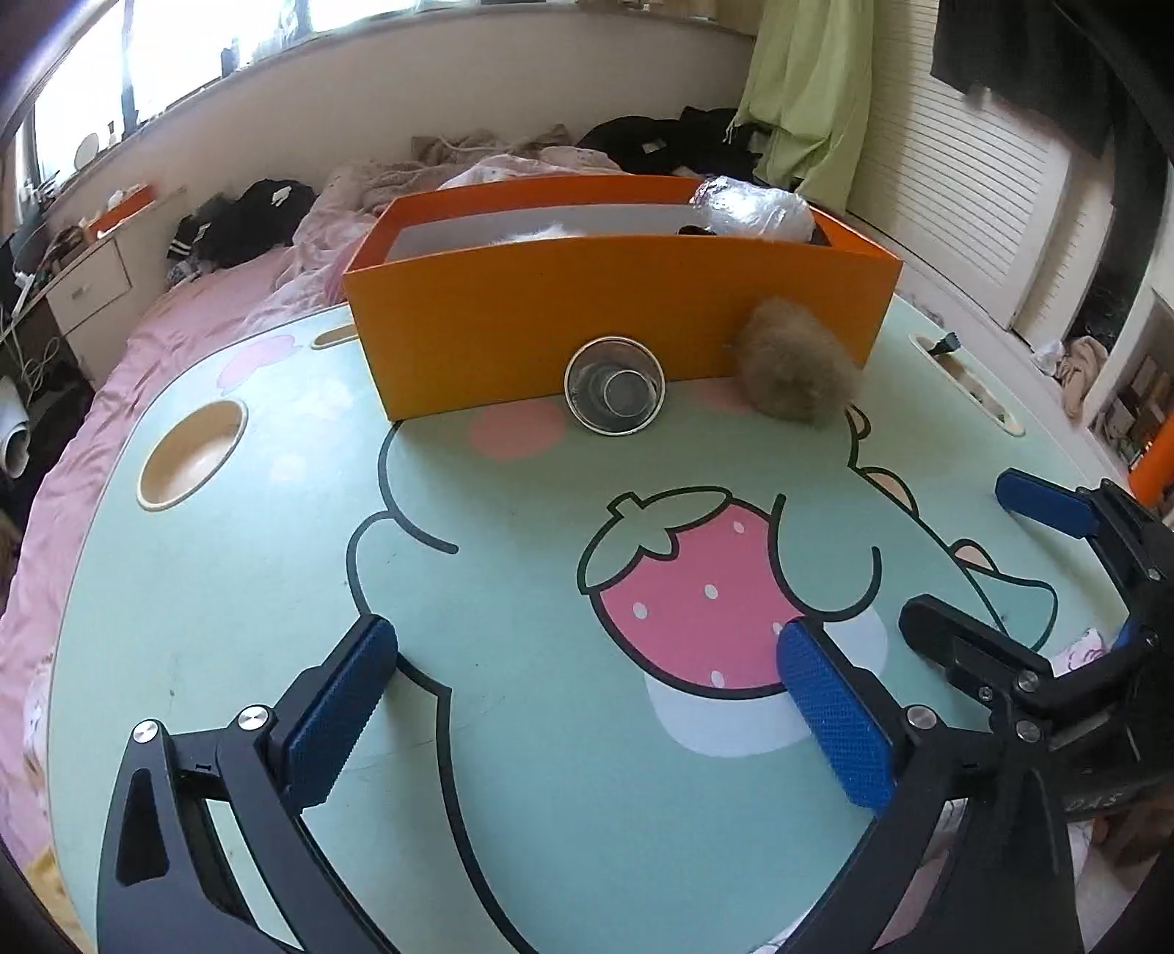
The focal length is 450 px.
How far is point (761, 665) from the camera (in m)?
0.111
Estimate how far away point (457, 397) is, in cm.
17.8
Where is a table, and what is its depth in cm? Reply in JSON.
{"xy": [221, 624], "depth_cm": 11.6}
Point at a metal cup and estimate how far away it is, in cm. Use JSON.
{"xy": [615, 386], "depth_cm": 17.0}
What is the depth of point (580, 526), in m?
0.143
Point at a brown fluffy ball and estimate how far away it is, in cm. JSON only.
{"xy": [797, 364], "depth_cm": 15.6}
